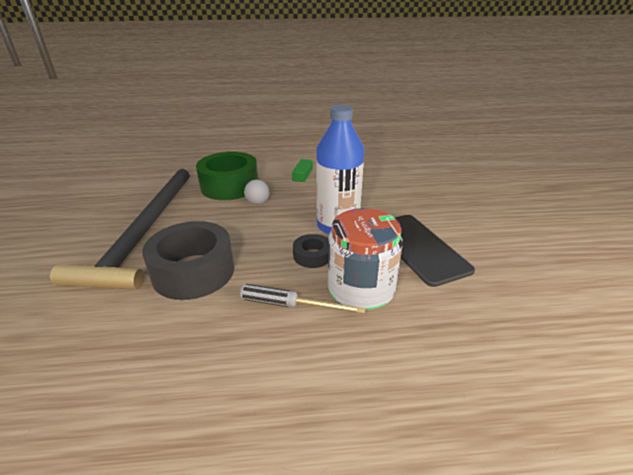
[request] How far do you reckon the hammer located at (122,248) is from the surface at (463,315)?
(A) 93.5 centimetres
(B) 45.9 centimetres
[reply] B
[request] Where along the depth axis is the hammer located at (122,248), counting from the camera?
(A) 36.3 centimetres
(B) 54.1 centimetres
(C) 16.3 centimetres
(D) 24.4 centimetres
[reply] B
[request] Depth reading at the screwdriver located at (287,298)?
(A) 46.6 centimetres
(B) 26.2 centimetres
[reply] A
